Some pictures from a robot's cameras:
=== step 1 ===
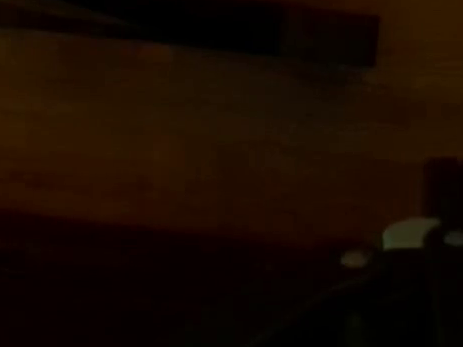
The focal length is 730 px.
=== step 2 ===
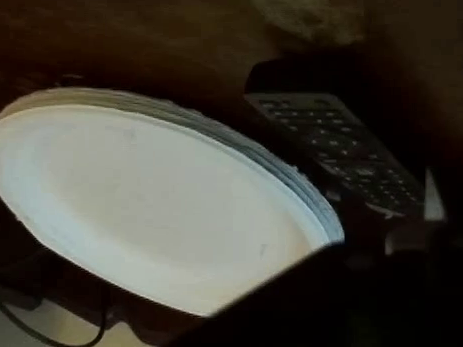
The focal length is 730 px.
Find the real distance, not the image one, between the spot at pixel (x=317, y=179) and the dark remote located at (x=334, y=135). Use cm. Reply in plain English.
approx 9.5 centimetres
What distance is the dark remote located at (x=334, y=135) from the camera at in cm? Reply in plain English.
It's roughly 36.0 centimetres from the lens.
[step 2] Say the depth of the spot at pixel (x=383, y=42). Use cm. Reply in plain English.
That's 31.3 centimetres.
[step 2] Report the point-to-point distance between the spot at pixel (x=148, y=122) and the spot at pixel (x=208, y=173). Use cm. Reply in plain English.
6.0 centimetres or so.
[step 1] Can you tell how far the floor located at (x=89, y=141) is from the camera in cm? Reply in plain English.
120.6 centimetres.
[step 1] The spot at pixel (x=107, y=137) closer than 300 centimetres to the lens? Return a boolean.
true
